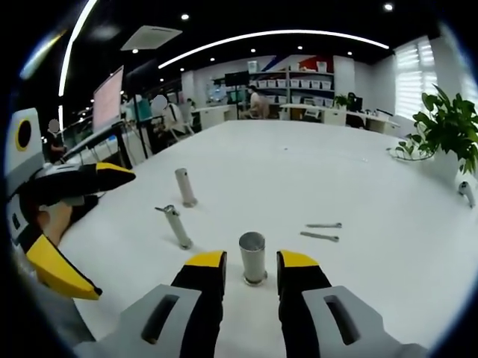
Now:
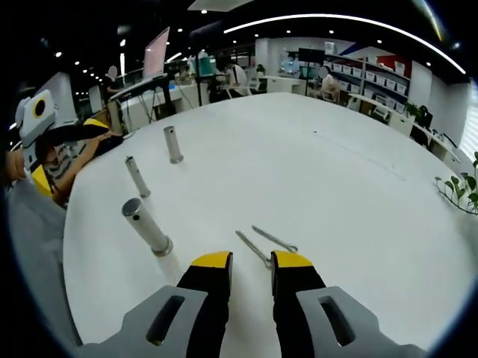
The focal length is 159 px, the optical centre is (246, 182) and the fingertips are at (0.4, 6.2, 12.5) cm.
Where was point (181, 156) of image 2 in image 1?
[194, 199]
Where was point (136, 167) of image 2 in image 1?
[176, 215]
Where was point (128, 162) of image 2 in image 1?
[168, 211]
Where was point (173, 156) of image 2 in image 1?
[187, 200]
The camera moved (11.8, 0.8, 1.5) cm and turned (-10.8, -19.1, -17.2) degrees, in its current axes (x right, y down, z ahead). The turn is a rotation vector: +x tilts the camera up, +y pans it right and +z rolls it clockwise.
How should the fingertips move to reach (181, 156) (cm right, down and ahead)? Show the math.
In image 1: (194, 199)
Lens distortion: small
Corrected for the turn = (194, 199) rotated by (10.8, 19.1, 17.2) degrees = (250, 161)
Disparity in x = 250 - 181 = 69 px
Pixels from centre = 250 - 246 = 4 px
Depth = (focal length · move right - pixels from centre · move ahead) / disparity = (159 · 11.8 - 4 · 1.5) / 69 = (1876.2 - 6) / 69 = 1870.2 / 69 = 27.1 cm
Right of the camera ≈ -12.0 cm
Down from the camera ≈ -4.7 cm
Offset = (right, down, depth) - fingertips = (-12.0, -4.7, 27.1) - (0.4, 6.2, 12.5) = (-12.4, -10.9, 14.6) cm
Would the fingertips close on that exact spot? no
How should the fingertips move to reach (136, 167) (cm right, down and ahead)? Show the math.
In image 1: (176, 215)
Lens distortion: too large to triangulate
Depth ≈ 16.7 cm
Right of the camera ≈ -14.1 cm
Down from the camera ≈ -1.9 cm
Offset = (right, down, depth) - fingertips = (-14.1, -1.9, 16.7) - (0.4, 6.2, 12.5) = (-14.5, -8.1, 4.2) cm
Would the fingertips close on that exact spot? no
